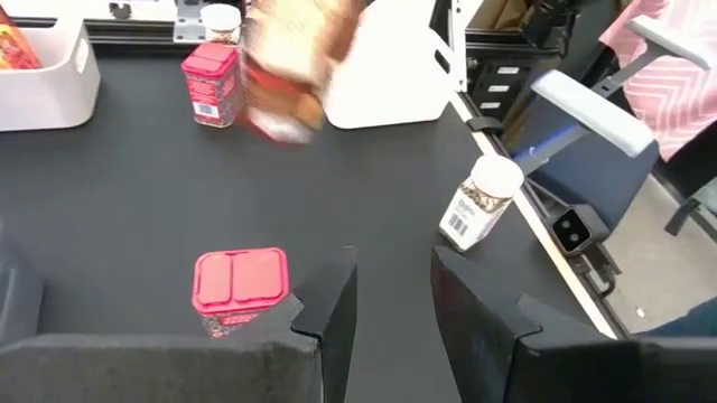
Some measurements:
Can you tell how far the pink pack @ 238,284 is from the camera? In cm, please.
26.0
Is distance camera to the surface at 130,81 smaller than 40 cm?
no
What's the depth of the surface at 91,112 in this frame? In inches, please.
17.8
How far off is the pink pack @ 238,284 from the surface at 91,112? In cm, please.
36.1
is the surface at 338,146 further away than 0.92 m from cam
no
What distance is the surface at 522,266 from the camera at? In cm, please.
41.1
